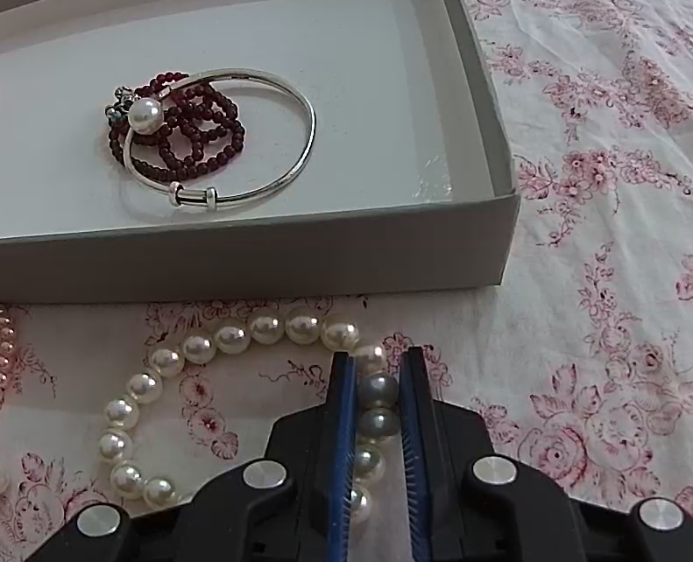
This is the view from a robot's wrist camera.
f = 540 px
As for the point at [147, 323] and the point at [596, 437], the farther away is the point at [147, 323].
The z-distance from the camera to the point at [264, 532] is 7 cm.
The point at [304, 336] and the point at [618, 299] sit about 9 cm from each other.
